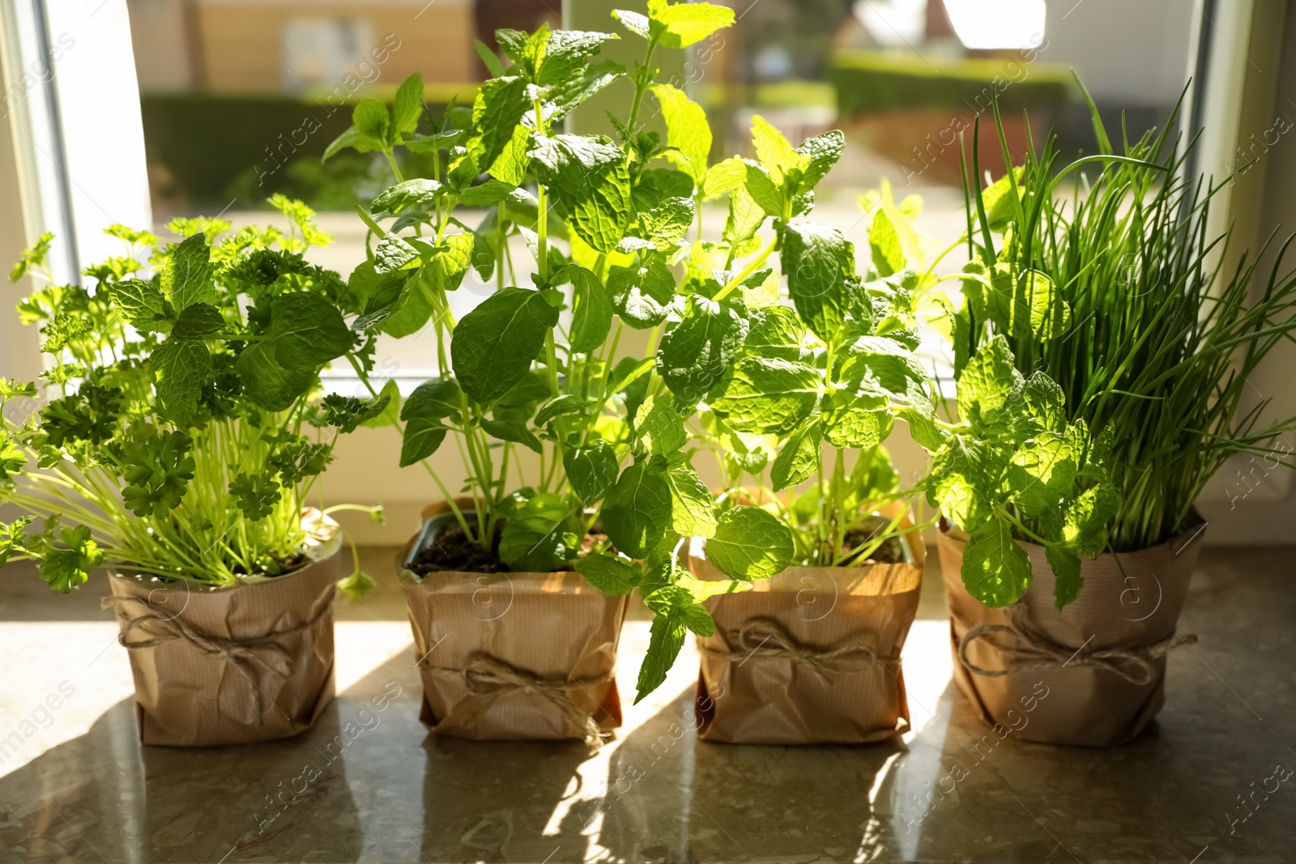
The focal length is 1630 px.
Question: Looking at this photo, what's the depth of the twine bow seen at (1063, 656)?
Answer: 922 millimetres

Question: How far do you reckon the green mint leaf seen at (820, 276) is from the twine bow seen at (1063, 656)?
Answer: 279 millimetres

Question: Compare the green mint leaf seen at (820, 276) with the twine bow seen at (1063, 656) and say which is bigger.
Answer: the twine bow

